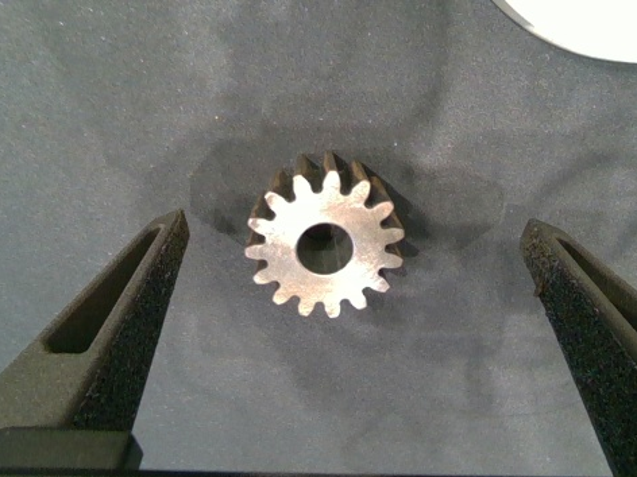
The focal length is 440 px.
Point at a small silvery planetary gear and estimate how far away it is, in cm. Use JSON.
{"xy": [311, 209], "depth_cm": 11.2}
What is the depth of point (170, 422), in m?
0.17
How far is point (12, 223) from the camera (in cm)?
13.6
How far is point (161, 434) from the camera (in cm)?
17.4
